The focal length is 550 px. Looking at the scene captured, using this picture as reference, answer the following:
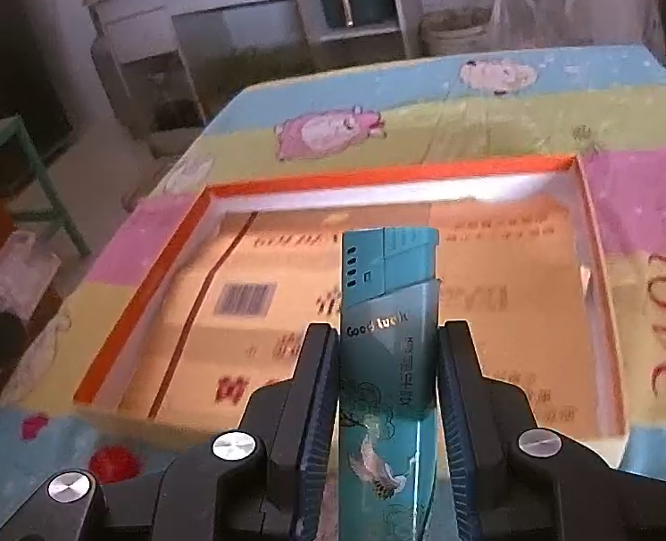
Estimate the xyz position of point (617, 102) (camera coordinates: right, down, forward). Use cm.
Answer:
(27.2, -15.7, 46.1)

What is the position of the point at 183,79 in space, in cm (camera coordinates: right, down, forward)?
(-59.8, -72.4, 200.9)

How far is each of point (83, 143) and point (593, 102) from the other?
274.8cm

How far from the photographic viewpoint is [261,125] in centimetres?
61.1

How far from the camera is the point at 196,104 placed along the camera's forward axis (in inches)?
80.57

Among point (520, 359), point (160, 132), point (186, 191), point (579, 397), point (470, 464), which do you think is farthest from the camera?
point (160, 132)

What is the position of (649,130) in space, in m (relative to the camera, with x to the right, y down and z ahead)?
(0.276, -0.117, 0.414)

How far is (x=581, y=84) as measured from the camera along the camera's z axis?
506 millimetres

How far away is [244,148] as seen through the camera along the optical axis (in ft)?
1.89

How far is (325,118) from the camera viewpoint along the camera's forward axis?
583 mm

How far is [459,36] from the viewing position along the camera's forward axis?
1.67 m

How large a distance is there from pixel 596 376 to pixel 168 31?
194.3 centimetres

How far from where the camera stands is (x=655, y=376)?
250mm

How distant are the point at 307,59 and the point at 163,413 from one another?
180.1 cm

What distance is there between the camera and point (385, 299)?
0.12 meters

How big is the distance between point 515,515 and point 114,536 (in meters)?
0.06

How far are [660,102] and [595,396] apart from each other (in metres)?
0.35

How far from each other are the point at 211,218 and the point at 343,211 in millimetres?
114

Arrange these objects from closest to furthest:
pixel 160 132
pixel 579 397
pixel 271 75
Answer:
pixel 579 397
pixel 271 75
pixel 160 132

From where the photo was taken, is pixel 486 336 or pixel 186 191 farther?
pixel 186 191

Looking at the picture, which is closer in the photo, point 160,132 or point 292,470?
point 292,470

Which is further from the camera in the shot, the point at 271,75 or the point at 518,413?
the point at 271,75

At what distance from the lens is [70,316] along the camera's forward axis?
414mm
